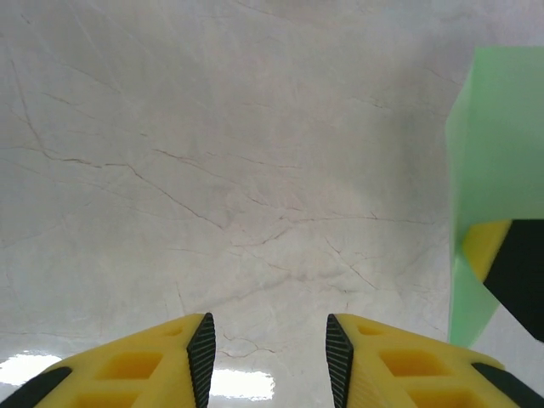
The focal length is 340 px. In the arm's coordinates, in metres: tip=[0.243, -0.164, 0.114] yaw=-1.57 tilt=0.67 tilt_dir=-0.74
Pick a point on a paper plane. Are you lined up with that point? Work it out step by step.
Paper plane: pixel (497, 137)
Spot straight below the gripper: (183, 274)
Offset right in the picture ~ 0.177 m
Offset up in the picture ~ 0.077 m
Picture right, in the arm's axes = (cos(yaw), sin(yaw)) = (cos(-1.57), sin(-1.57)) = (0.001, -1.000)
Picture up, in the arm's axes = (-sin(yaw), cos(yaw)) = (1.000, 0.001)
Move = offset right * picture right + offset up * picture up = 0.177 * (0.001, -1.000) + 0.077 * (1.000, 0.001) = (0.077, -0.177) m
Goal = tip + move = (0.243, -0.164) + (0.077, -0.177) = (0.320, -0.341) m
Length of the move = sqrt(0.077**2 + (-0.177)**2) = 0.193 m
Lined up (within 0.02 m)? 0.193 >= 0.02, so no
